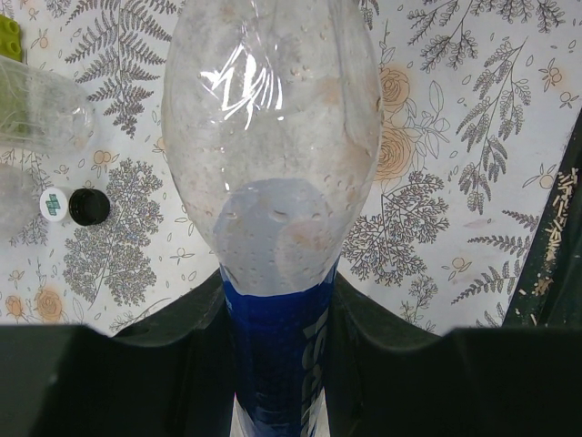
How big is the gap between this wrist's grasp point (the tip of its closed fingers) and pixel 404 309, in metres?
0.136

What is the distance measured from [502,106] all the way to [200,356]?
0.239 metres

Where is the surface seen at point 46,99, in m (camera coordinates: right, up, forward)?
(-0.177, 0.091, 0.263)

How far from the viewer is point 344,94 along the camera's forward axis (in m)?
0.072

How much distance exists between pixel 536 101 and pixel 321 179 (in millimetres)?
220

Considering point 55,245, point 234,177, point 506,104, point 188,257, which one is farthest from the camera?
point 55,245

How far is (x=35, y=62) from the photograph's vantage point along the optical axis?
11.82 inches

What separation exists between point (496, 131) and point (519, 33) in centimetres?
6.1

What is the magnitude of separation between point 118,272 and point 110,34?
7.56 inches

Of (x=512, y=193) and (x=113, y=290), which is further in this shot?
(x=113, y=290)

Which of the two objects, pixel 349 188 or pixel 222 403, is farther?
pixel 222 403

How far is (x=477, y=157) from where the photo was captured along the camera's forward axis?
0.229 m

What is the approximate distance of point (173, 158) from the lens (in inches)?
3.16

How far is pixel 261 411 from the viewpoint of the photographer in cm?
10.5

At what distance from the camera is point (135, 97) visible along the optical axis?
0.918 ft

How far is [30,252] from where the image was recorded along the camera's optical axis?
31.4cm

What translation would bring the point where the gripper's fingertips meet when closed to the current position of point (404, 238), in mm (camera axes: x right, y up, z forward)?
(84, 6, 94)

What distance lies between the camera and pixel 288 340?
8.9cm

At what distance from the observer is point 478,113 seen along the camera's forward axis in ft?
0.745

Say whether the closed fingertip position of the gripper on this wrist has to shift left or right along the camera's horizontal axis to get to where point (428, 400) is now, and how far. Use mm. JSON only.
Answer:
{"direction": "right", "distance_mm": 19}

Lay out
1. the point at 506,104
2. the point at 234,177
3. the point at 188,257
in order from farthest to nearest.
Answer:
the point at 188,257
the point at 506,104
the point at 234,177

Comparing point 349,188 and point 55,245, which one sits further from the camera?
point 55,245

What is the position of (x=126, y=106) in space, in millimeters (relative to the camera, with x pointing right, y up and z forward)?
(-125, 92, 282)

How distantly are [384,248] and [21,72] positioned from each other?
274 mm

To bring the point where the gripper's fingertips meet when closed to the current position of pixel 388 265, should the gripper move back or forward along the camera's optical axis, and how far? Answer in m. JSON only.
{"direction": "forward", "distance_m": 0.098}

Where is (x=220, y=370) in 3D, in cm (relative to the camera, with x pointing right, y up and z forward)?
(-1.7, -3.9, 9.3)

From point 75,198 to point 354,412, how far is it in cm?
29.0
